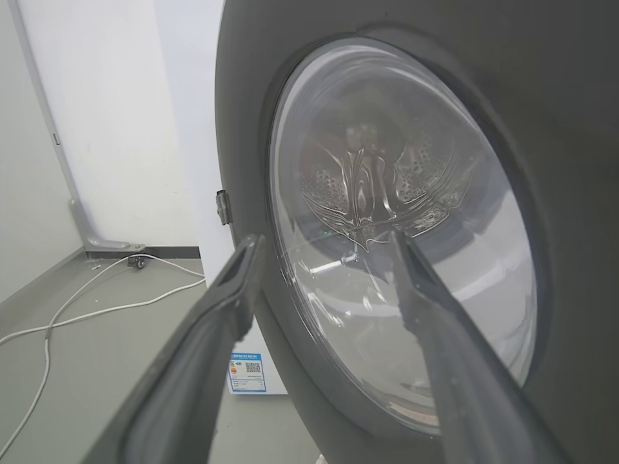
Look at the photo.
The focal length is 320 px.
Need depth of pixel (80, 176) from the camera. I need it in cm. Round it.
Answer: 112cm
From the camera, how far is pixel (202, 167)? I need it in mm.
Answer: 448mm
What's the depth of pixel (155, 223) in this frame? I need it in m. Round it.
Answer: 1.18m
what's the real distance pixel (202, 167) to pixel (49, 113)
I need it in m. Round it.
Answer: 0.93m
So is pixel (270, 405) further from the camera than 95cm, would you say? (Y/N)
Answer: N
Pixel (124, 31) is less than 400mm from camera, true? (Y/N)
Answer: N
